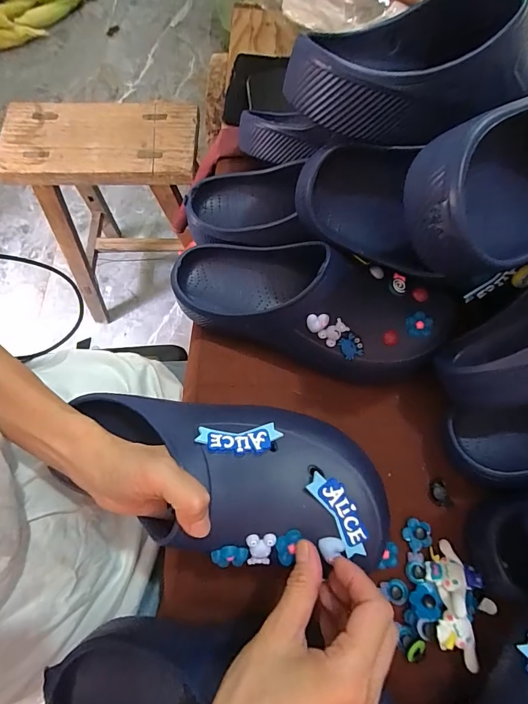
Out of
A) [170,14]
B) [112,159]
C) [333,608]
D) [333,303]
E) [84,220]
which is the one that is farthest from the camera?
[170,14]

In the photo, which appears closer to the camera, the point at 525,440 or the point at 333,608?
the point at 333,608

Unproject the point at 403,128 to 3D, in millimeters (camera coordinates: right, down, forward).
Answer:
(106, -170, 296)

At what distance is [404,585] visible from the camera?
1.104ft

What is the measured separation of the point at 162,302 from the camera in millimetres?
1151

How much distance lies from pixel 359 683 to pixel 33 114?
0.941m

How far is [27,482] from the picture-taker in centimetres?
34.9

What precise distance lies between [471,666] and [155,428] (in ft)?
1.043

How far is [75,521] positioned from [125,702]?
14.7cm

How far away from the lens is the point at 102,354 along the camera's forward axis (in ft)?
1.657

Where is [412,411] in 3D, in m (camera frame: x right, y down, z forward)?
(0.147, 0.058, 0.383)

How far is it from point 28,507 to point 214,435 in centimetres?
19.2

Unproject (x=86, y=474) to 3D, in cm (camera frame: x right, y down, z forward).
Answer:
(-12.4, 8.6, 27.2)

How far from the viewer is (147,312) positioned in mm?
1144

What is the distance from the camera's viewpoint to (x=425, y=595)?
0.327 metres

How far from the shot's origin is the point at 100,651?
0.292m

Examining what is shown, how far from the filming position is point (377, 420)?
388 mm

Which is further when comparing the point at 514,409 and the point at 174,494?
the point at 514,409

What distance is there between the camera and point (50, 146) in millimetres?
694

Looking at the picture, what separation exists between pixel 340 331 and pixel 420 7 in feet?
0.901

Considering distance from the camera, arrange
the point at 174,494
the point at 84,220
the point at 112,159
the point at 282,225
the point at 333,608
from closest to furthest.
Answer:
the point at 174,494 < the point at 333,608 < the point at 282,225 < the point at 112,159 < the point at 84,220

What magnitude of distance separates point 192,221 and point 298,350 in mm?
180
